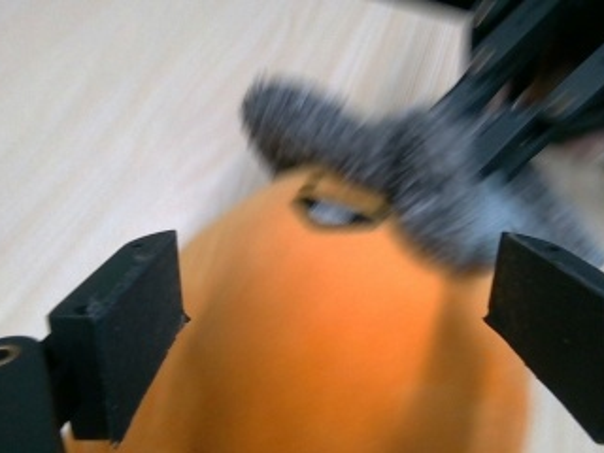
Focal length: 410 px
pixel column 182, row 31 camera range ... 0.325 meters
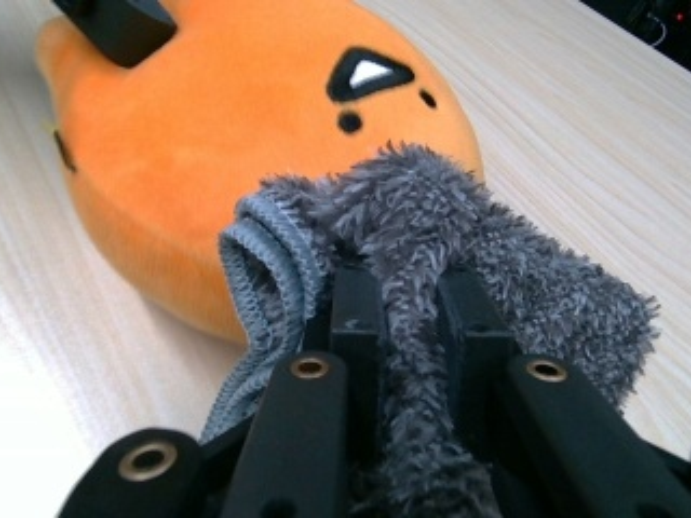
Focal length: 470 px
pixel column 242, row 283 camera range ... 0.099 meters
